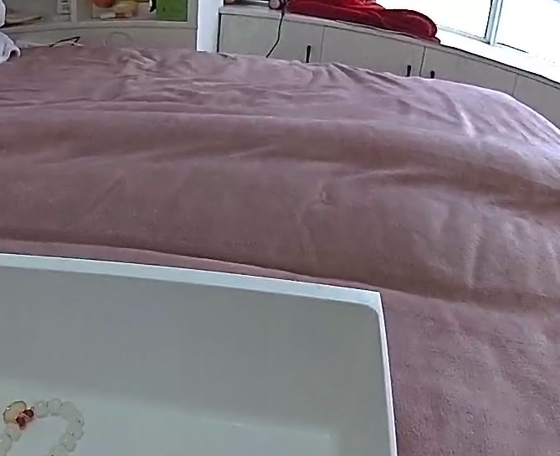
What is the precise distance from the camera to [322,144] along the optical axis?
63.7 centimetres

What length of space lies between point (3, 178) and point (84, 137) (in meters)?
0.128

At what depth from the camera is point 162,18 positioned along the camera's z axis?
4.672 ft

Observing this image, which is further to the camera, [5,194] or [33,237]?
[5,194]

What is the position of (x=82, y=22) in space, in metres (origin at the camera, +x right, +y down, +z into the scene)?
(-0.570, -0.673, 1.437)

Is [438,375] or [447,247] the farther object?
[447,247]

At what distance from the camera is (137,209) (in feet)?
1.645

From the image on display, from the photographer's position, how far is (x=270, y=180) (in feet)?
1.837

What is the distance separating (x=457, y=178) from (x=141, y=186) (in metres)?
0.373

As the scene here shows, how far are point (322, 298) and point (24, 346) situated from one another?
7.64 inches

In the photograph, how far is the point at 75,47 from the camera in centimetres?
133.4

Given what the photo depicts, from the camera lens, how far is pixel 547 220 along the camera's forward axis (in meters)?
0.591

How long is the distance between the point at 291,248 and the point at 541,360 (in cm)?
24.6

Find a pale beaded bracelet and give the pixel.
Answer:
(39, 447)

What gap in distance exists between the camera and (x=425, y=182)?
0.599 metres

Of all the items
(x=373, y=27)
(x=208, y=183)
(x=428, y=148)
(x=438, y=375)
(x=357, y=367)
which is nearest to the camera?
(x=357, y=367)

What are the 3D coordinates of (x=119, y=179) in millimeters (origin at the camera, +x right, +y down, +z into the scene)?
(-172, -57, 546)

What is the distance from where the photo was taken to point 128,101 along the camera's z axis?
2.924ft
